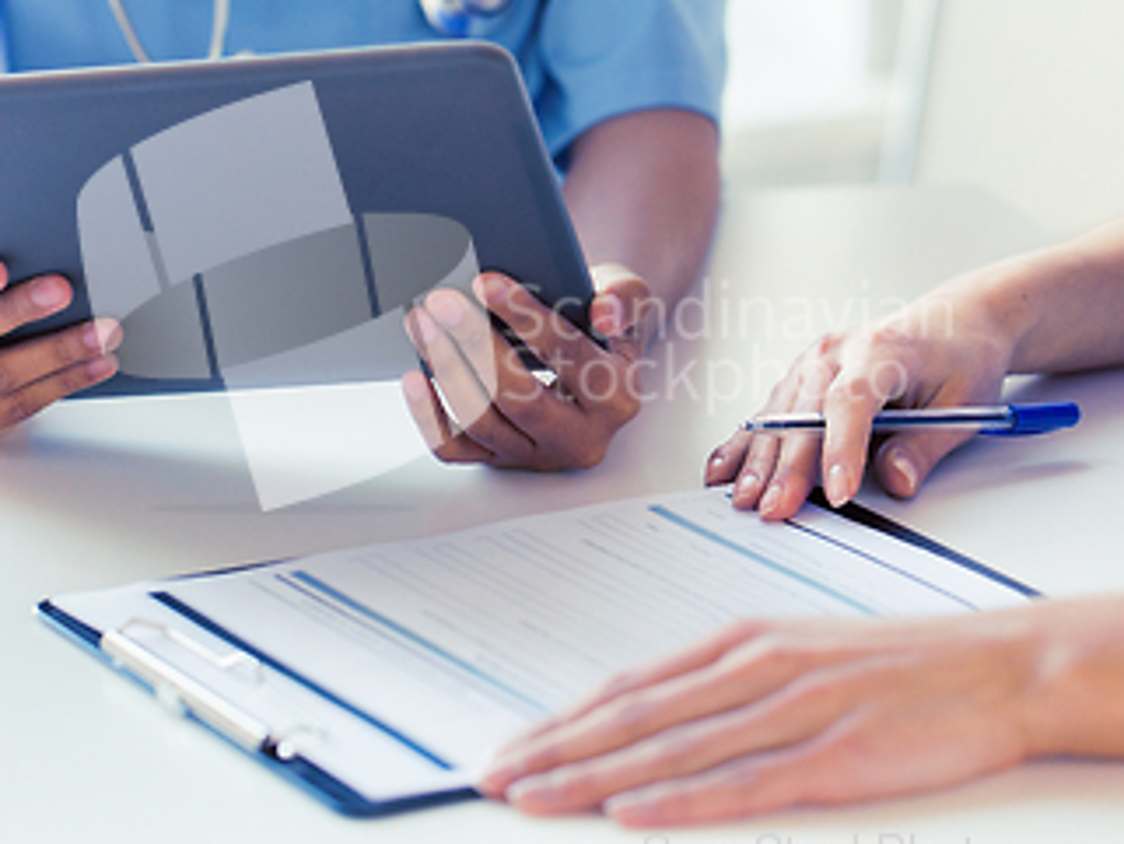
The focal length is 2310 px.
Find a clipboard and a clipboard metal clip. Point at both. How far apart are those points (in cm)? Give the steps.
Clipboard: at (323, 716), depth ≈ 64.1 cm
Clipboard metal clip: at (190, 688), depth ≈ 65.0 cm
Offset in the image plane ≈ 3.9 cm
Depth offset = 65.0 − 64.1 = 0.9 cm
Total distance = √(offset in the image plane² + depth offset²) = √(3.9² + 0.9²) = 4.0 cm
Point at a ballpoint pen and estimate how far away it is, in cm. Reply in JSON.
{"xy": [943, 422], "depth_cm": 79.8}
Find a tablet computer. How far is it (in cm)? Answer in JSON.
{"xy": [232, 204], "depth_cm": 77.8}
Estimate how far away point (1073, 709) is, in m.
0.621
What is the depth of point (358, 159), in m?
0.761
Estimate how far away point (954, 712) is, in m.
0.619
